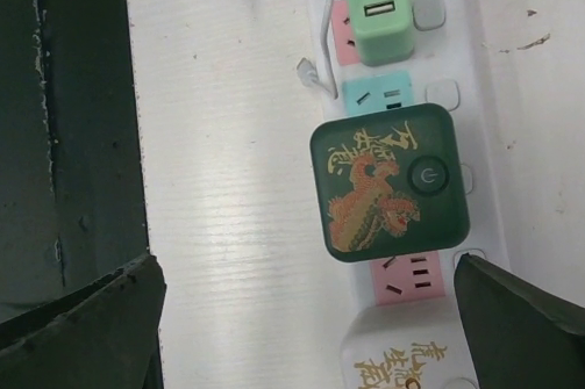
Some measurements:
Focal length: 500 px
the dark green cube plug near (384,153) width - 54mm.
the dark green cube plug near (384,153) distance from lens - 188mm.
